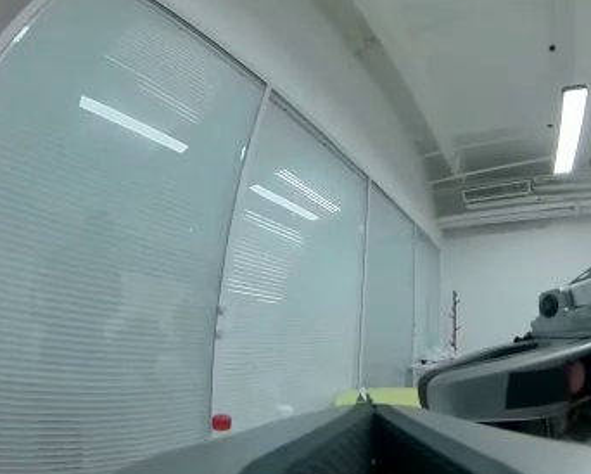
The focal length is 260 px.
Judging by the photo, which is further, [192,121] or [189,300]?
[192,121]

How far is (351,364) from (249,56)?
6.494 feet

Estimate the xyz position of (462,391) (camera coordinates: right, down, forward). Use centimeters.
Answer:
(8.0, 7.7, 9.8)

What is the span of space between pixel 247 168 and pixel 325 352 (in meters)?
1.09

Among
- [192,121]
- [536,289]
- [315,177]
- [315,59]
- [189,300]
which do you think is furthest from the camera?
[536,289]

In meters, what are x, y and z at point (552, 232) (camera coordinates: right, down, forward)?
(3.531, -0.198, 2.562)

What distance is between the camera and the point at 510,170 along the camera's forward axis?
2736 millimetres

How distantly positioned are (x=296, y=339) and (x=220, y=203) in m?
0.77

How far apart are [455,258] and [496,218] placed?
33.69 inches

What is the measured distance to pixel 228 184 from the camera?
3.999 ft

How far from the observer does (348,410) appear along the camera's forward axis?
0.09 meters

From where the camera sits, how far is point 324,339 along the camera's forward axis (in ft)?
4.81

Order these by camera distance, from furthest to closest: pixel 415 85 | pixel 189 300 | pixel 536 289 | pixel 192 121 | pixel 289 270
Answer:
pixel 536 289 → pixel 415 85 → pixel 289 270 → pixel 192 121 → pixel 189 300

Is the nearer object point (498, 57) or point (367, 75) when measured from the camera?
point (498, 57)

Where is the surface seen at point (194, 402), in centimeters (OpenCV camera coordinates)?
(-42.6, 61.8, 91.3)

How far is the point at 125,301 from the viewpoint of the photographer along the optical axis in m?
0.85

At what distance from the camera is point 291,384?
1.24 m

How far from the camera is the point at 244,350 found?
1109mm

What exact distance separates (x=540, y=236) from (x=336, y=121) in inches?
129.65

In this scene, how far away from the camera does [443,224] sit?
3420mm

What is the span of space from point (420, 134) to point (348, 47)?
143.5 cm

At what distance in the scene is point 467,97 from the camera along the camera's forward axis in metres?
2.15

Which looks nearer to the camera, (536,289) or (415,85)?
(415,85)
